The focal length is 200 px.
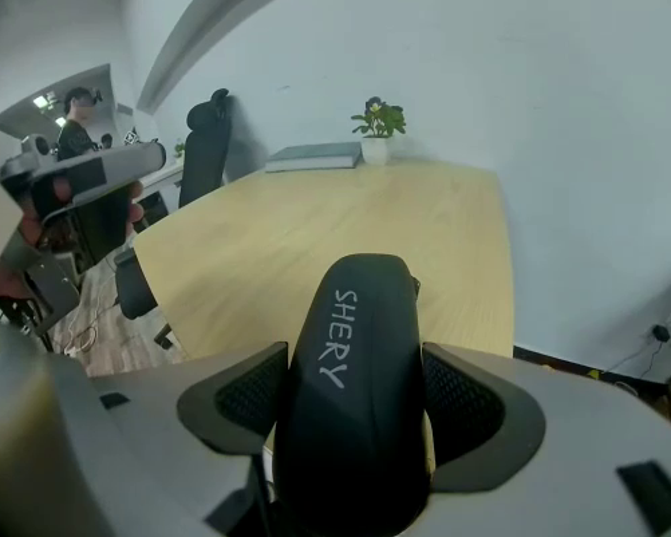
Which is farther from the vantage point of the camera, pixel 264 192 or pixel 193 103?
pixel 193 103

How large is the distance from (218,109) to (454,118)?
93.6 cm

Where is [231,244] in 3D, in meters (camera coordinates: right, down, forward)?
(-0.149, -0.032, 0.272)

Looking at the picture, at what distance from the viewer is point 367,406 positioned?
86 mm

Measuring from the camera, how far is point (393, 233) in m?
0.242

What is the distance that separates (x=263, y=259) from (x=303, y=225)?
78 millimetres

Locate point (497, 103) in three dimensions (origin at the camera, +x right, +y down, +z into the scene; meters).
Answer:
(0.356, -0.359, 0.276)

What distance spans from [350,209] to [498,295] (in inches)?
8.92

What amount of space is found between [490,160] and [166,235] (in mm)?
734

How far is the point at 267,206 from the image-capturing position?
1.129ft

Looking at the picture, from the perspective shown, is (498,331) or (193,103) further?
(193,103)

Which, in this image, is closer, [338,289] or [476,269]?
[338,289]

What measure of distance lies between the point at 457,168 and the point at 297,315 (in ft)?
1.595

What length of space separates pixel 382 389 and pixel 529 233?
608mm

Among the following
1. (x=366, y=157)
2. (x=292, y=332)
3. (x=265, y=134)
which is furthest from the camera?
(x=265, y=134)

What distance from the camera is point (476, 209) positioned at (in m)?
0.261

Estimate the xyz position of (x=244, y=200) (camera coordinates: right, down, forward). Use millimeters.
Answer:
(-189, -136, 385)

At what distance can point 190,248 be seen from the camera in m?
0.282

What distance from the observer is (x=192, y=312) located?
0.627ft

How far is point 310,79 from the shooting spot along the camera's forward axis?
1.591 ft

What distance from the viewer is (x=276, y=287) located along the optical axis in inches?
7.99

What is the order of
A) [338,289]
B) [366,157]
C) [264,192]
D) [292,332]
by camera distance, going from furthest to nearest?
1. [366,157]
2. [264,192]
3. [292,332]
4. [338,289]

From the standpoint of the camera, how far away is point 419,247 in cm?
21.7
